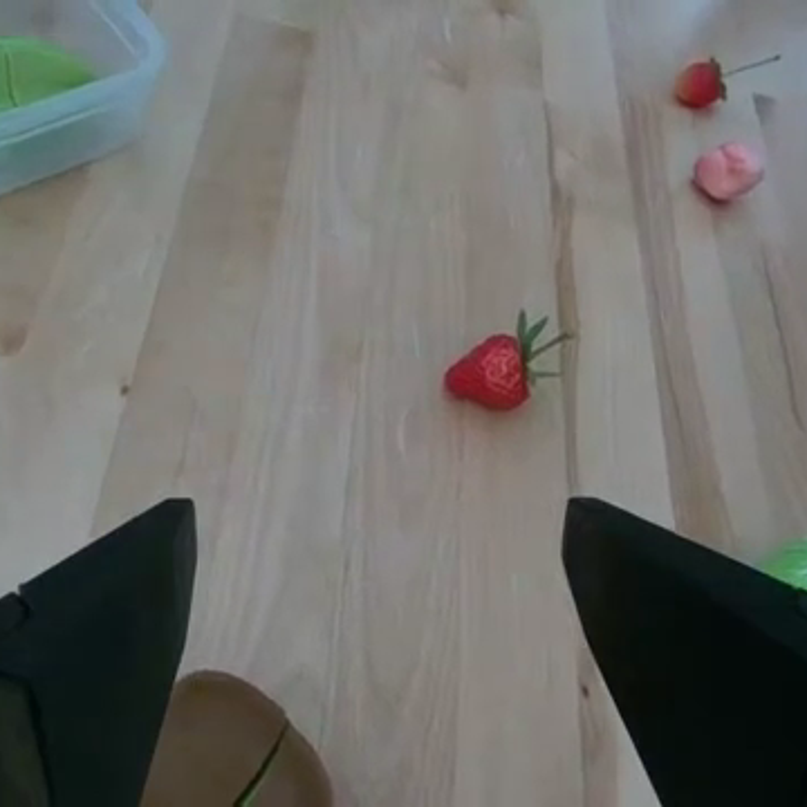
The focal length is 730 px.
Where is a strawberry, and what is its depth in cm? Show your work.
Position in the image: (492, 377)
Edges: (489, 338), (528, 387)
Size in pixels = √((528 − 489)² + (387 − 338)²) = 63 px
Real size ≈ 2.6 cm
Distance from the camera = focal length × real size ÷ size in pixels = 730 × 2.6 ÷ 63 = 30.1 cm
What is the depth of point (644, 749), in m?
0.087
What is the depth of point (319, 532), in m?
0.280
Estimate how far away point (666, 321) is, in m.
0.358
